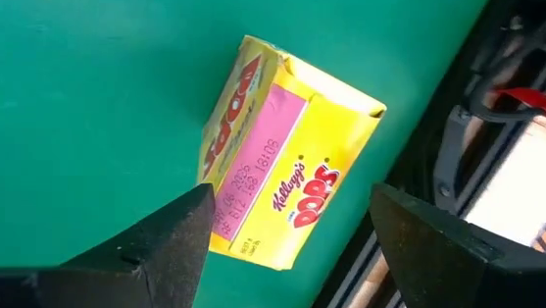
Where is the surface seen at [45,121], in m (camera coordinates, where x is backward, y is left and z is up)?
(-0.212, 0.152, 0.022)

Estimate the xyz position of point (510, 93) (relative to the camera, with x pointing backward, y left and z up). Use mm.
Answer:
(-202, -150, 38)

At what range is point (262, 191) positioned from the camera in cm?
10.8

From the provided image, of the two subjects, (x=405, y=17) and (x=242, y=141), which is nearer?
(x=242, y=141)

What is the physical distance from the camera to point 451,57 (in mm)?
221

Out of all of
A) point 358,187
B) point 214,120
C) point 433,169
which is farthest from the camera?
point 358,187

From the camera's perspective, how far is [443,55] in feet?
0.722

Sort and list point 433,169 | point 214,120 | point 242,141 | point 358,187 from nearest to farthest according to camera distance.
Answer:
point 242,141
point 214,120
point 433,169
point 358,187

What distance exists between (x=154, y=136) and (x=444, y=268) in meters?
0.197

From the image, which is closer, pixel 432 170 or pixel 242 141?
pixel 242 141

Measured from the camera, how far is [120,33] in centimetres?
19.6

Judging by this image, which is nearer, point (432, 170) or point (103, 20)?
point (103, 20)

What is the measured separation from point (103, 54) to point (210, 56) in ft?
0.219

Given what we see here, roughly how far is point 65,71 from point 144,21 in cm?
6.1

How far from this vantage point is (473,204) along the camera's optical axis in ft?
0.780

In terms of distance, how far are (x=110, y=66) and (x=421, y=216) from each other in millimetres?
200

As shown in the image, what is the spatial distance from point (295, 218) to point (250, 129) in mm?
35

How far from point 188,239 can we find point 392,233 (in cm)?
5.7

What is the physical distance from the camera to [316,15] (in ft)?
0.666

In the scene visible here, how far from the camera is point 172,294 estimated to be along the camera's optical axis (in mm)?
73

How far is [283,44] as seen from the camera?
208 millimetres

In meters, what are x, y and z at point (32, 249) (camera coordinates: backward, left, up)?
(-0.248, 0.187, -0.074)

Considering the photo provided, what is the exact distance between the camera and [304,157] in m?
0.105
